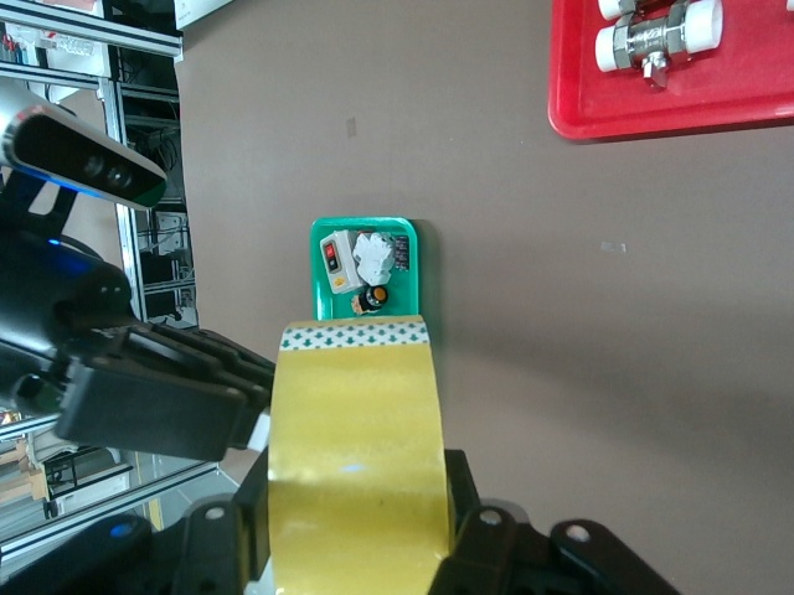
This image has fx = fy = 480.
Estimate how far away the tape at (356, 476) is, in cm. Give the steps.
Real size ≈ 5.3 cm
Opposite edges: (269, 459), (441, 454)
Size in pixels = √((441 - 269)² + (459 - 454)²) = 172 px
Depth = focal length · real size / size in pixels = 480 · 5.3 / 172 = 14.8 cm
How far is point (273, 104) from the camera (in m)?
0.963
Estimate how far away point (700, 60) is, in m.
0.452
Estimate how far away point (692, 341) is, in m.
0.498
